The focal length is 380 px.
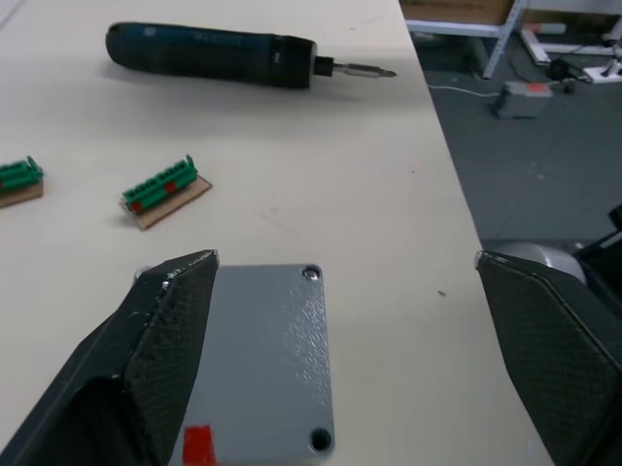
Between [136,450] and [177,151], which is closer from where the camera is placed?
[136,450]

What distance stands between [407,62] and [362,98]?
0.078 m

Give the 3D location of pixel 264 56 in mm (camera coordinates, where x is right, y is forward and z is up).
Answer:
(-36, 298, 137)

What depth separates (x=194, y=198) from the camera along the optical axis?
0.805 feet

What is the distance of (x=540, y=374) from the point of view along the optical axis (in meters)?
0.073

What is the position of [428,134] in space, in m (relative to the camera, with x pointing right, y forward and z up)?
(0.092, 0.300, 0.077)

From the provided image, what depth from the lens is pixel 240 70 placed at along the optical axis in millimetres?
307

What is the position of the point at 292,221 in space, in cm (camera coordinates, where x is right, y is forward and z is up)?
(-1.2, 23.9, 0.6)

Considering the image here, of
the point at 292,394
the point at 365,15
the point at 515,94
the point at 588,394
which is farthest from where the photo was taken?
the point at 515,94

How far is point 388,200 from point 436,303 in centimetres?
7.7

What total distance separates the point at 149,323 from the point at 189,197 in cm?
19.1

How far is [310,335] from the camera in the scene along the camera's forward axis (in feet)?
0.462

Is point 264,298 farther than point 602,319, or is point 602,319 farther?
point 264,298

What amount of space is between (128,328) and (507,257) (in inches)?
3.20

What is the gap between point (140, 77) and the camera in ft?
1.049

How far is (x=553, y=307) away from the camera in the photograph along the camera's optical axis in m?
0.069

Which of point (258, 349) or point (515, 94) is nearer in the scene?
point (258, 349)

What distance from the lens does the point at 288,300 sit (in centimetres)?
14.8

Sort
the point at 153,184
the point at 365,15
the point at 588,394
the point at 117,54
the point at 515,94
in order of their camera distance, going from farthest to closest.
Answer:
the point at 515,94 → the point at 365,15 → the point at 117,54 → the point at 153,184 → the point at 588,394

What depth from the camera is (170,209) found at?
0.235 m

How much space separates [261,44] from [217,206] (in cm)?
14.2

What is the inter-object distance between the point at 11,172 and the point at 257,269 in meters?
0.185

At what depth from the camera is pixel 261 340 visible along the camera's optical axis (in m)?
0.137
